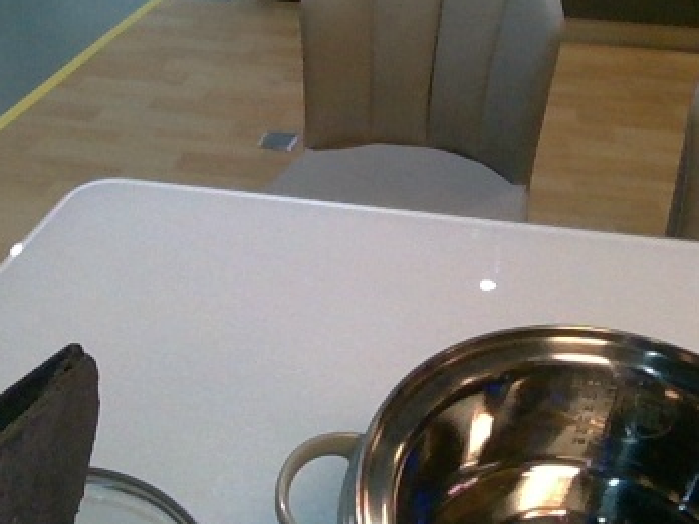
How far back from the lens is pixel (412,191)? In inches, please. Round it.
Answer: 58 inches
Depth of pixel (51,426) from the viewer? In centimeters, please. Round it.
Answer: 9 centimeters
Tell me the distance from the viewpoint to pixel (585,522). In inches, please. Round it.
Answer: 18 inches
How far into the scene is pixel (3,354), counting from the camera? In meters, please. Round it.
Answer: 0.64 meters
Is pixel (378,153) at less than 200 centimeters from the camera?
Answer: Yes
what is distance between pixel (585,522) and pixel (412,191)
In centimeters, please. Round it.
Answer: 106 centimeters
